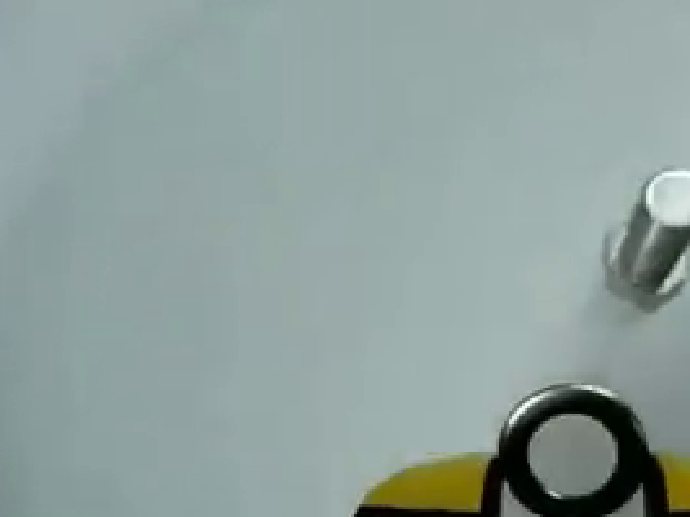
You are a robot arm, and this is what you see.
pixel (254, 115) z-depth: 10.6 in
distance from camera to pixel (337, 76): 10.1 in
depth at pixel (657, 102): 7.6 in
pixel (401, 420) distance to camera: 7.9 in
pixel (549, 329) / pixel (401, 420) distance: 2.6 in
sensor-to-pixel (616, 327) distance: 7.0 in
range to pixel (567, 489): 6.7 in
